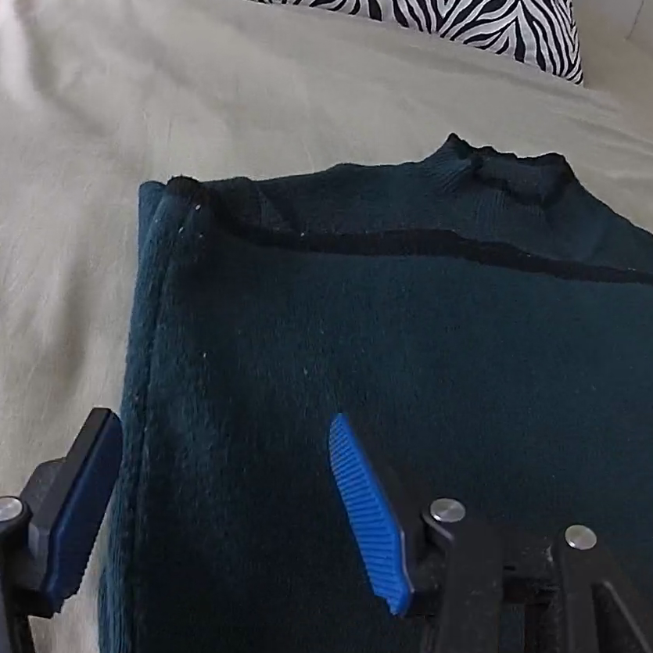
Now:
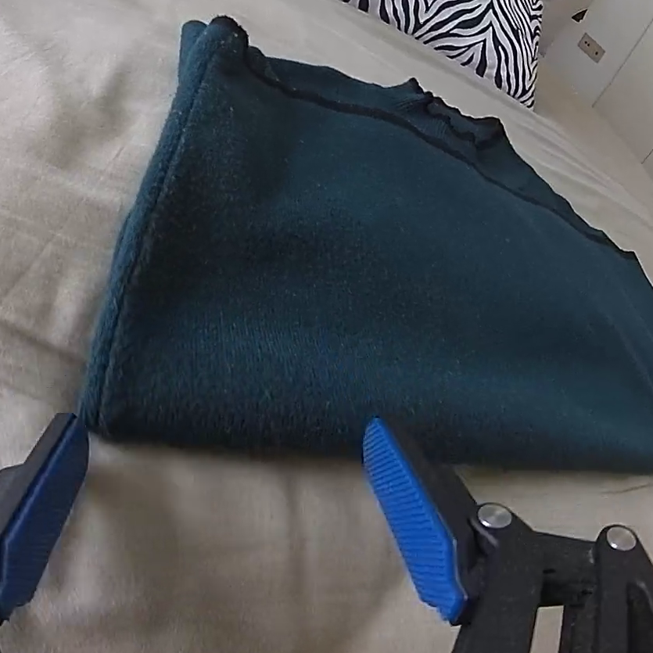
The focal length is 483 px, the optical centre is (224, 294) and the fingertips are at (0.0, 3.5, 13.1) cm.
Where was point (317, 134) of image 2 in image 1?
[336, 315]
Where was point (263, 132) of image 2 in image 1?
[259, 360]
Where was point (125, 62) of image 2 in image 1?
[81, 258]
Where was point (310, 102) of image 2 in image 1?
[325, 252]
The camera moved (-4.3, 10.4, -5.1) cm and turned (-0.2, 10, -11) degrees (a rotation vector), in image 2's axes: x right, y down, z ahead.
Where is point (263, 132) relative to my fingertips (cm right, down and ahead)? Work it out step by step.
Same point in image 1: (259, 360)
Lens distortion: small
With the camera's turn undone = (259, 360) rotated by (0.2, -10, 11) degrees = (162, 356)
Shift in y = 356 − 132 = 224 px
Pixels from centre = 356 − 294 = 62 px
Depth = (focal length × move down − pixels from centre × move ahead) / shift = (483 × 10.4 − 62 × (-5.1)) / 224 = (5023.2 − (-316.2)) / 224 = 5339.4 / 224 = 23.8 cm
Right of the camera ≈ 2.0 cm
Down from the camera ≈ -8.3 cm
From the fingertips = (right, down, depth) − fingertips = (2.0, -8.3, 23.8) − (0.0, 3.5, 13.1) = (2.0, -11.8, 10.7) cm
Between the fingers? no
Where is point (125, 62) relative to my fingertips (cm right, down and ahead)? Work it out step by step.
Same point in image 1: (81, 258)
Lens distortion: too large to triangulate
Depth by eye ≈ 25.3 cm
Right of the camera ≈ -5.7 cm
Down from the camera ≈ -13.4 cm
From the fingertips = (right, down, depth) − fingertips = (-5.7, -13.4, 25.3) − (0.0, 3.5, 13.1) = (-5.7, -16.9, 12.2) cm
Between the fingers? no
